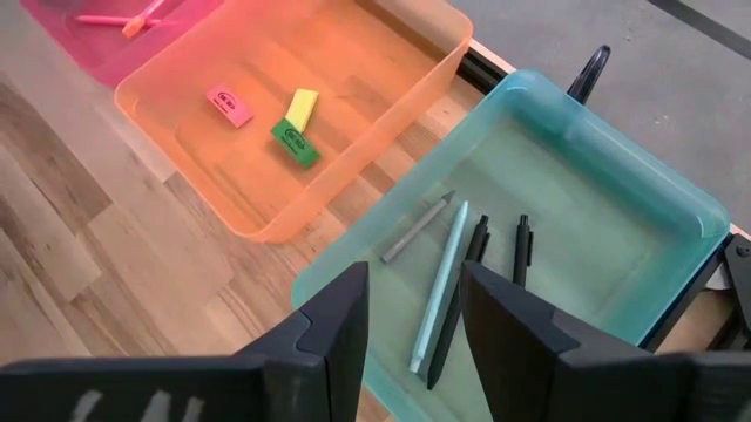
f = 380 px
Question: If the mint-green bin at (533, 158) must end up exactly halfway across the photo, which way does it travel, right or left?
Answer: Left.

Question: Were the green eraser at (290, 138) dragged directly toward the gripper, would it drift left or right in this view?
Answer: Right.

